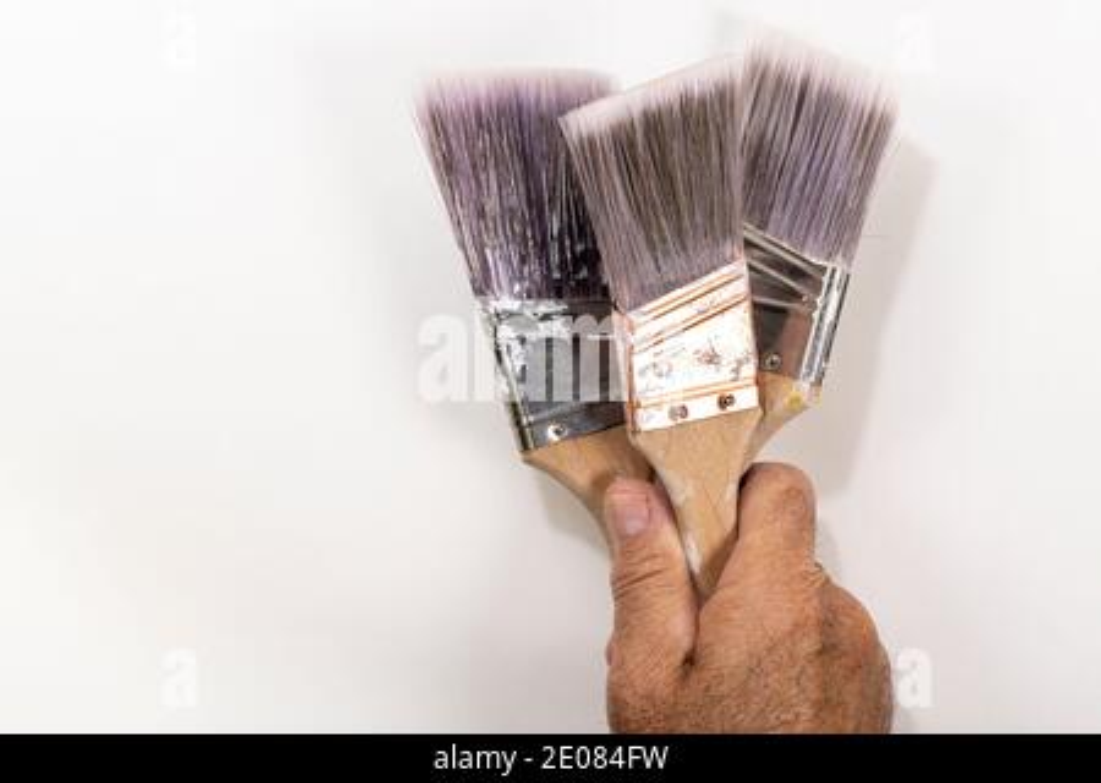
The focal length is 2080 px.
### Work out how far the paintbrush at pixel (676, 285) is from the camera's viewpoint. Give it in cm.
75.9

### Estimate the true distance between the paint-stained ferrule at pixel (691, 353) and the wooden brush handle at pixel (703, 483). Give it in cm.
5.2

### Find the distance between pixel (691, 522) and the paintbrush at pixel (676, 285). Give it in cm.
9.2

